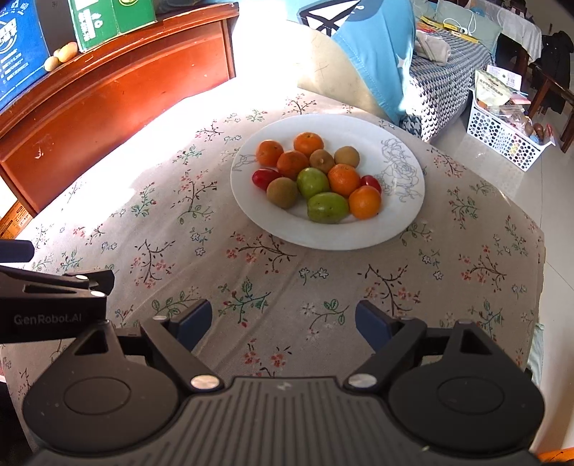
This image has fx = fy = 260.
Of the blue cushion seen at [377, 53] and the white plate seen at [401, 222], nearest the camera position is the white plate.
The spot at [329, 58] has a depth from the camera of 313 millimetres.
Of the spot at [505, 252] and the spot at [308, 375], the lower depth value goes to the spot at [308, 375].
